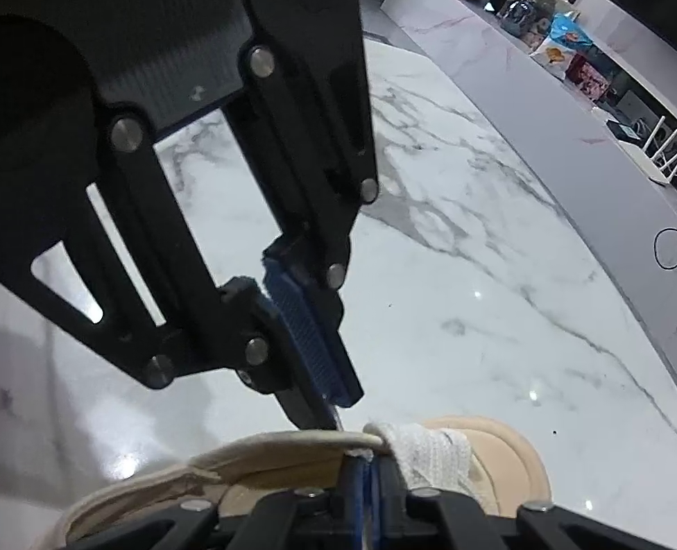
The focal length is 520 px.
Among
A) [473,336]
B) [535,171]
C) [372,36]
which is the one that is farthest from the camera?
[372,36]

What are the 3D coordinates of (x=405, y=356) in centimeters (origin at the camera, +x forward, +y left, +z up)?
(33.3, -4.3, -5.2)

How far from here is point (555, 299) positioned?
46.1cm

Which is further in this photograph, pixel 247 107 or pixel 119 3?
pixel 247 107

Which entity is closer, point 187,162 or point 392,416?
point 392,416

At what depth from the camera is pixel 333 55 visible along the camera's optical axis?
5.32 inches

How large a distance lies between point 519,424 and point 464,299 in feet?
0.363

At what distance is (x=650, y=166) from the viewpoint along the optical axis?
4.818 ft

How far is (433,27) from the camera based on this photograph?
7.323ft

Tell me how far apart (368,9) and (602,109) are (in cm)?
139.9

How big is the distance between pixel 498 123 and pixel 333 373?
194.6cm

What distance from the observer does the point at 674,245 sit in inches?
51.27

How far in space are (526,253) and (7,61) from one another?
486 mm

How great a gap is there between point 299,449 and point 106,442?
0.417ft

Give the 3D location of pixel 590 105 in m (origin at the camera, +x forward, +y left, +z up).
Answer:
(1.669, -0.898, 0.644)

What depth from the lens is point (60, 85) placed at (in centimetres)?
8.7

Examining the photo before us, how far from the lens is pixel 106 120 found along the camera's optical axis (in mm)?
97

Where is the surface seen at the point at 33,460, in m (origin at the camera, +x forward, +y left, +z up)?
(0.197, 0.141, -0.079)

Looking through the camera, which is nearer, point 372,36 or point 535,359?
point 535,359

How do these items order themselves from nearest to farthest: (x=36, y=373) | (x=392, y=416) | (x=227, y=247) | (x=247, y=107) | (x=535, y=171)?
(x=247, y=107) < (x=36, y=373) < (x=392, y=416) < (x=227, y=247) < (x=535, y=171)

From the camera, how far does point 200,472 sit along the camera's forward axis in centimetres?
13.7

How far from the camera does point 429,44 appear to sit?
2.258 metres

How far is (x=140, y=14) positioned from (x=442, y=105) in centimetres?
63.4
